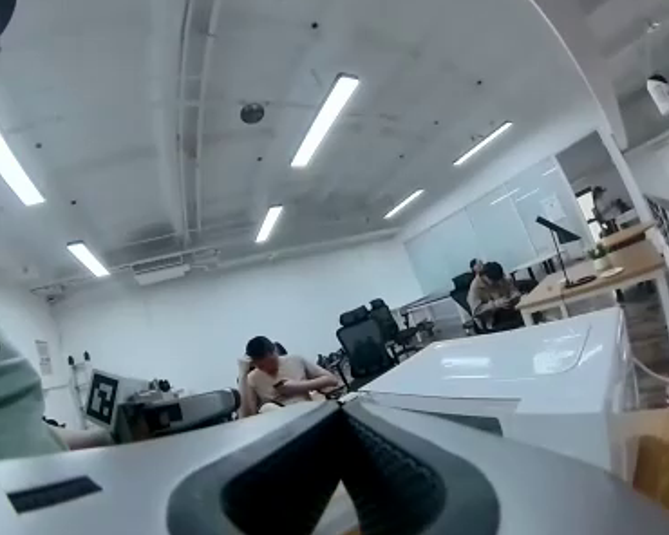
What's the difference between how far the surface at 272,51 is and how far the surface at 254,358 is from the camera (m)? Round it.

0.5 meters.

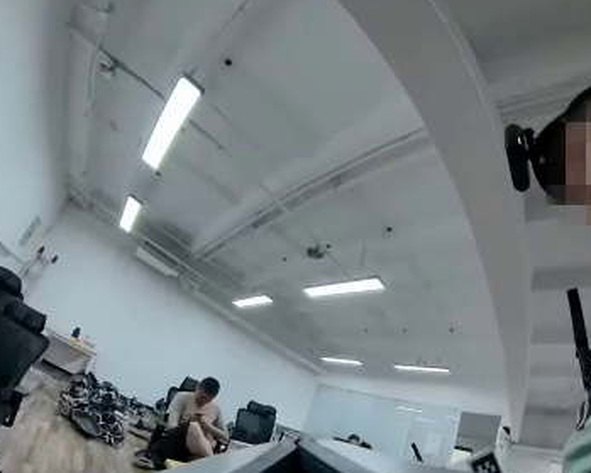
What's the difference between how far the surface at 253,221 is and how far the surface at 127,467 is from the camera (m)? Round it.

2.2 meters.

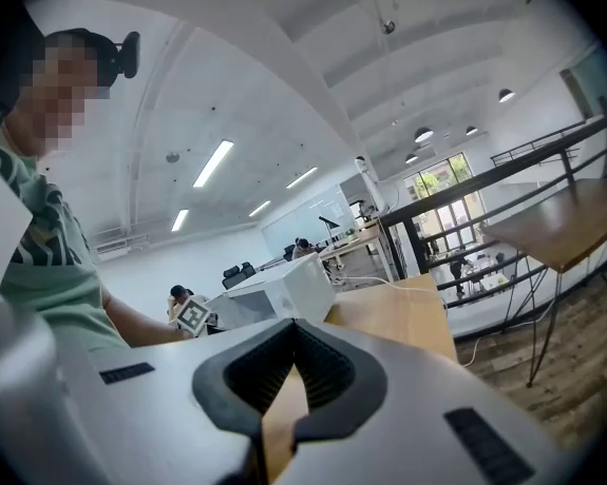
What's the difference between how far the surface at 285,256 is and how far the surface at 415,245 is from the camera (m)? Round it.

2.7 meters.

